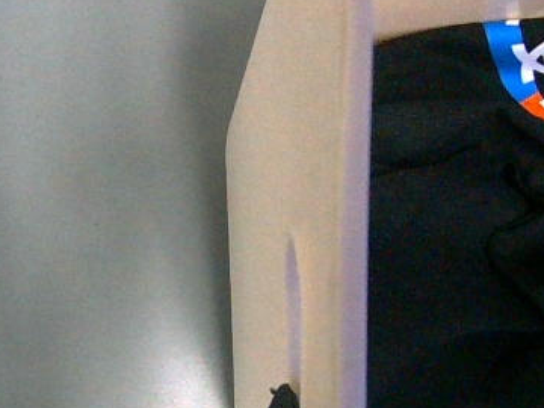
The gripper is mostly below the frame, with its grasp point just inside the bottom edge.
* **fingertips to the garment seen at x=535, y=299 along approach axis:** 12.9 cm
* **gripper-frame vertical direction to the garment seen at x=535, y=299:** down
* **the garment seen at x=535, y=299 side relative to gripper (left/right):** right
